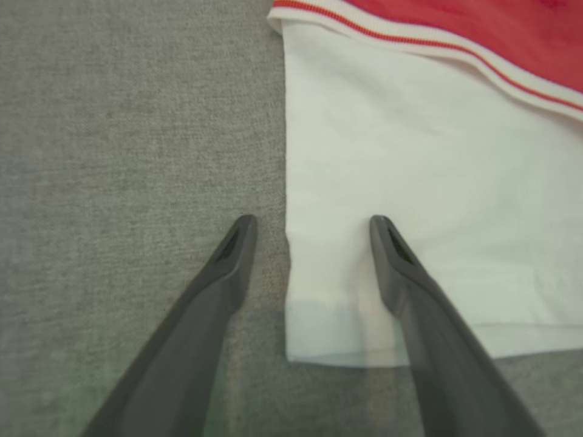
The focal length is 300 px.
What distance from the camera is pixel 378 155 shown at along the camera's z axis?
3.84 inches

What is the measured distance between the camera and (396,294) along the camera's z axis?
78 millimetres

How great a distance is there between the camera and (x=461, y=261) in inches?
3.56

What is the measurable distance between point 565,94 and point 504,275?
0.238ft

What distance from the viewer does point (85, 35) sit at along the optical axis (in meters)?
0.10

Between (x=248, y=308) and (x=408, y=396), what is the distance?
50 mm

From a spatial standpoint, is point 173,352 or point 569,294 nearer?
point 173,352

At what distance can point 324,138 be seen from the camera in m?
0.10

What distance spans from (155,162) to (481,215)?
0.10 m

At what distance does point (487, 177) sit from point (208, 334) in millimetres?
99

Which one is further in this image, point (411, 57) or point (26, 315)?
point (411, 57)

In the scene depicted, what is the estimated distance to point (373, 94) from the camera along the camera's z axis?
10.3cm

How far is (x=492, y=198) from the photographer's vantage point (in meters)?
0.10

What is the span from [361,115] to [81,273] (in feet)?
0.32

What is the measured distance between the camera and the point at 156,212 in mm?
88

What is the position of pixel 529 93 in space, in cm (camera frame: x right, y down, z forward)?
(8.6, -4.6, 10.1)

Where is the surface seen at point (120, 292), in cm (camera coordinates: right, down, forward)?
(-4.6, 2.0, 8.2)

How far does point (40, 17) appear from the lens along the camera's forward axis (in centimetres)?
10.7

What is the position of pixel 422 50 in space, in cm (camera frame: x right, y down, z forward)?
(4.8, -6.2, 10.5)

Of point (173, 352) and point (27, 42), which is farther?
point (27, 42)

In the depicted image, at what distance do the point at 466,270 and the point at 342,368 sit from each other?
0.05m
